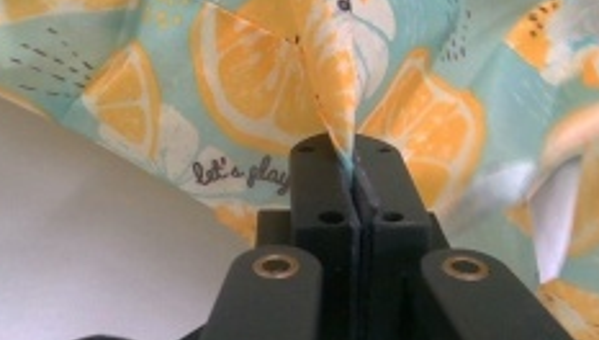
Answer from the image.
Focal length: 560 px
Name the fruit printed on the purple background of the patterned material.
The background is light teal, not purple; the fruit looks like orange slices.
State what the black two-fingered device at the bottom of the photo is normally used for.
It is a gripper, used for grasping and holding objects.
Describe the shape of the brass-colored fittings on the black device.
Round, like rings
Give me the difference in range between pixel (224, 70) and pixel (543, 328), the first being farther. Use m. Roughly is fine.
About 0.07 m further away.
